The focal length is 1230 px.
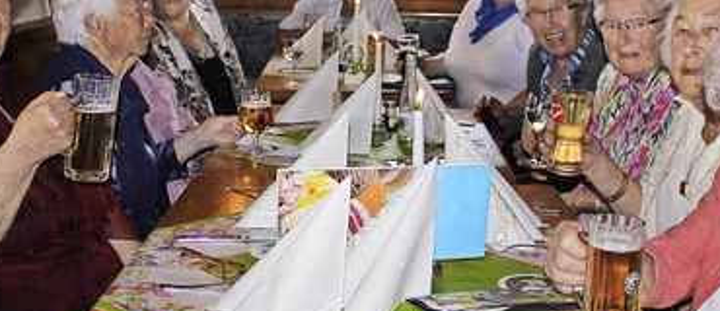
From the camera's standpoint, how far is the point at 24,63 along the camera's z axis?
5.72 meters

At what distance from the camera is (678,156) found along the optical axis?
2.81m

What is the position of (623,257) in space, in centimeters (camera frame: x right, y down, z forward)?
(36, 14, 170)

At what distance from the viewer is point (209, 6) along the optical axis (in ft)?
19.3

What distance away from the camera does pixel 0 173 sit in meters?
2.28

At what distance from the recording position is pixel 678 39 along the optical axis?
2782 millimetres

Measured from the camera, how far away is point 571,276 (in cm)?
194

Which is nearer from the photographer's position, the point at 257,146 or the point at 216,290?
the point at 216,290

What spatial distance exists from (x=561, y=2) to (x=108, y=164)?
97.1 inches

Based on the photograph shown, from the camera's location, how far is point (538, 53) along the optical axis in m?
5.01

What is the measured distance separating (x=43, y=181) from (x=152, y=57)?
1753 mm

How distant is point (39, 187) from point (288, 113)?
4.87 ft

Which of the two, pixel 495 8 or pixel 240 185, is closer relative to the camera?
pixel 240 185

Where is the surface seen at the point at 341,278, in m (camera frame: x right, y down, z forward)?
(-0.03, 0.18, 1.77)

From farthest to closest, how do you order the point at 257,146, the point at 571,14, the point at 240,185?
the point at 571,14 > the point at 257,146 > the point at 240,185

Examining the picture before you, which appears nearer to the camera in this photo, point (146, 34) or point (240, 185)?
point (240, 185)

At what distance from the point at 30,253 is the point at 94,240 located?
0.68ft

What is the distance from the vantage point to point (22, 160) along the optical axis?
2.28 meters

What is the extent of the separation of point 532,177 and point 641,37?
49 centimetres

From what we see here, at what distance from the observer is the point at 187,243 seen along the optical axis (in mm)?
2307

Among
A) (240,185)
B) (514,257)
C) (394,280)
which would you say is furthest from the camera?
(240,185)

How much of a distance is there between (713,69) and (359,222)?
2.30 ft

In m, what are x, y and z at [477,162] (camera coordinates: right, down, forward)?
(0.23, 0.01, 2.45)
